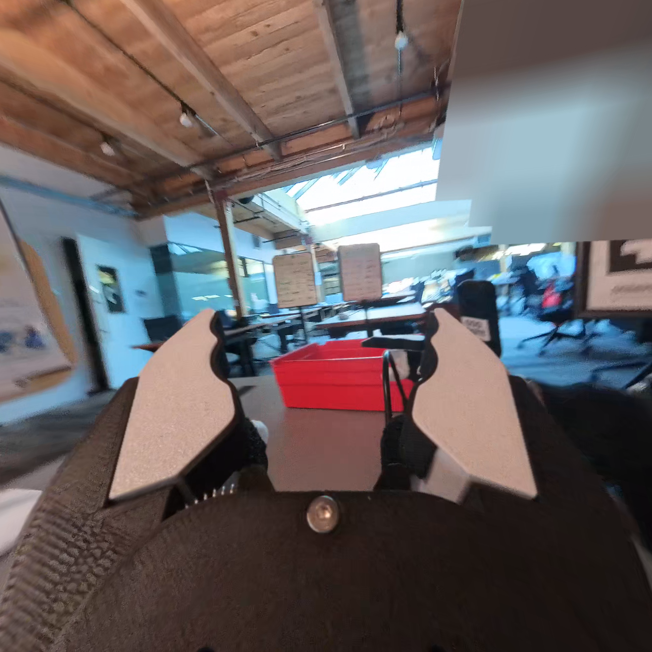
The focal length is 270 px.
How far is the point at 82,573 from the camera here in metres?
0.046

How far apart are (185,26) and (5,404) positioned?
14.788ft

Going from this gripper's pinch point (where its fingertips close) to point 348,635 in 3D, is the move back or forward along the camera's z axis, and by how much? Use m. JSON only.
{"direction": "back", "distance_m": 0.106}

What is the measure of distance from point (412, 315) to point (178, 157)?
4.046m

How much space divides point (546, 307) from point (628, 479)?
3.445 m

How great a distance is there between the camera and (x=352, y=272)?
62.08 inches

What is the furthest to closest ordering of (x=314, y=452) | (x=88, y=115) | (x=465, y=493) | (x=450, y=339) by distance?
1. (x=88, y=115)
2. (x=314, y=452)
3. (x=450, y=339)
4. (x=465, y=493)

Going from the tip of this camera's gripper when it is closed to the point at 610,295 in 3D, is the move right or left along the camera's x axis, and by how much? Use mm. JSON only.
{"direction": "right", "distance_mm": 512}

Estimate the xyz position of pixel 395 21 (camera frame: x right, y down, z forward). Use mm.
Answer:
(656, -2860, 2573)

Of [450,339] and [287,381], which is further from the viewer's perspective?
[287,381]

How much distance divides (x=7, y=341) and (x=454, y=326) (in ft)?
1.671

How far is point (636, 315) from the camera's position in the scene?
0.466 meters

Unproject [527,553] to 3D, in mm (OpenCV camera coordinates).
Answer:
(35, 39, 47)

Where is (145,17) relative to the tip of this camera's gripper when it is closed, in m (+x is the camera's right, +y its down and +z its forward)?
(-1.345, -2.289, 1.896)

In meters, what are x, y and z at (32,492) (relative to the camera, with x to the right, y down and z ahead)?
(-0.411, 0.232, 0.383)

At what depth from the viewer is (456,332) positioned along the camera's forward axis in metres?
0.103

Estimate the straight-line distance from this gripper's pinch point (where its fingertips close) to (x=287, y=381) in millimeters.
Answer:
424

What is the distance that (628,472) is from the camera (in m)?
0.273

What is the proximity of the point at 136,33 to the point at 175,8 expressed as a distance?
1.487 ft

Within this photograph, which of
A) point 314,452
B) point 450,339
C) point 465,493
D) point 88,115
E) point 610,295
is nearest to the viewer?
point 465,493

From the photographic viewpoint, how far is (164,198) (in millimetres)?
4939

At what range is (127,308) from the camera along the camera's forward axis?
15.833 feet

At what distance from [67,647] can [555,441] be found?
0.095 metres

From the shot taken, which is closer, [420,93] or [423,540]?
[423,540]

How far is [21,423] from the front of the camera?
3173 millimetres

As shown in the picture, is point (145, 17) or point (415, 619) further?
point (145, 17)

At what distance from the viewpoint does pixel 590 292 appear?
1.676ft
